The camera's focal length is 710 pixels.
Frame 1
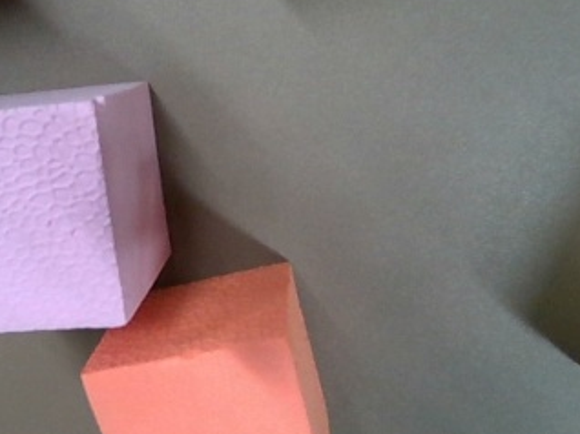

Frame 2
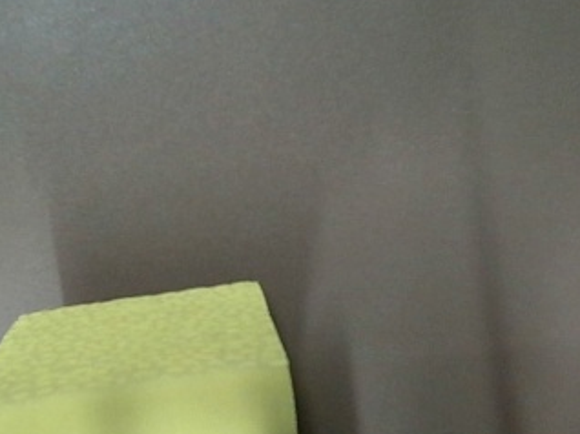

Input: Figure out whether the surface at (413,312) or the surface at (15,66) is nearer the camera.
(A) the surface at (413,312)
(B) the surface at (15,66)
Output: B
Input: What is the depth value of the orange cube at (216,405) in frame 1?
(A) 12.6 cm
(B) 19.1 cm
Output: B
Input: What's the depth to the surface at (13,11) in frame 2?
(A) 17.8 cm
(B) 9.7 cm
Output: A
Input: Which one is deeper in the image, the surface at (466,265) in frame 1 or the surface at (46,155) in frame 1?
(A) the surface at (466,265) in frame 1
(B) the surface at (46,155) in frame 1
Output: A
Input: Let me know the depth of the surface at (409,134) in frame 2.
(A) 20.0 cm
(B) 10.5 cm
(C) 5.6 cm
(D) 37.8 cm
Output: A
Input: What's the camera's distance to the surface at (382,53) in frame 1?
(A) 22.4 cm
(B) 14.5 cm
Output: A
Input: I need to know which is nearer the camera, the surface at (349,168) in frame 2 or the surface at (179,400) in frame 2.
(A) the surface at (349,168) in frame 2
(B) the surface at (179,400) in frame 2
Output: B
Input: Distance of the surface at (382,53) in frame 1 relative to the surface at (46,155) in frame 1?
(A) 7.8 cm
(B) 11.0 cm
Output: B
